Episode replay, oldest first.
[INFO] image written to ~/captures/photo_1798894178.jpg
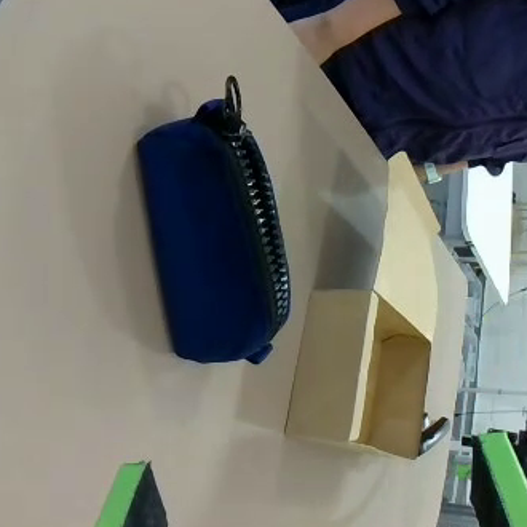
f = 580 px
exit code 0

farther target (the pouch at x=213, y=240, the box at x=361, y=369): The box
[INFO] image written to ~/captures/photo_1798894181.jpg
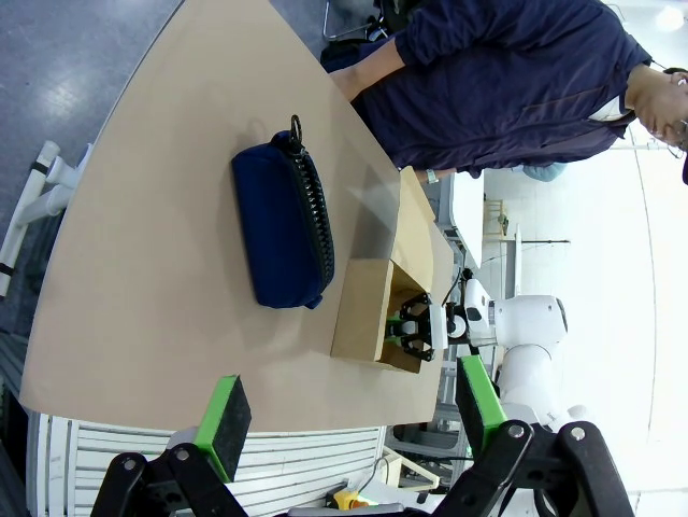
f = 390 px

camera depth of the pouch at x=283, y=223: 0.46 m
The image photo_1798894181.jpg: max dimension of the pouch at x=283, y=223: 0.21 m
